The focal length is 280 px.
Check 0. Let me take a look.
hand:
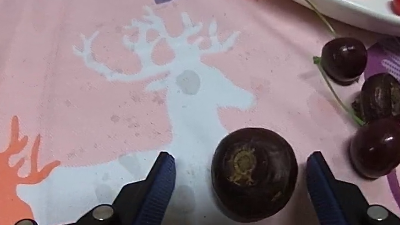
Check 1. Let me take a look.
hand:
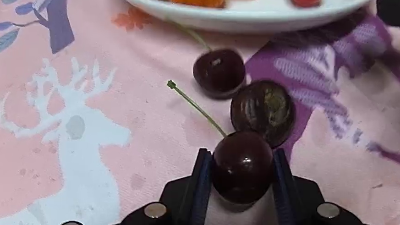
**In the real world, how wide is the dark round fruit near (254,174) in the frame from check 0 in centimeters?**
Just about 3.6cm.

